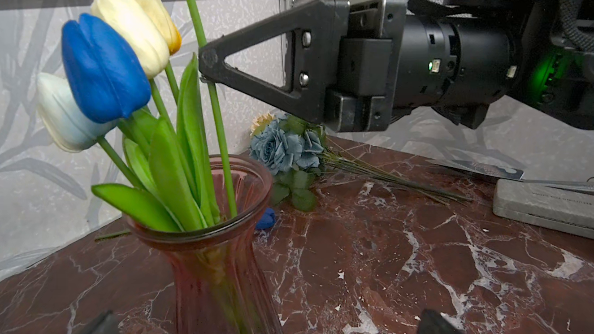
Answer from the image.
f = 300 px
- With x growing to the right, is centre_x minus the blue tulip seen at <109, 82>'s x greater than zero?
- Yes.
- In the camera image, with column numbers increasing rightward, does the white tulip seen at <73, 130> have a larger or smaller column number than the gripper?
- Smaller.
- Pushed sideways the short way to the frame's border, which border does the blue tulip seen at <109, 82> hit, left or right?
- Left.
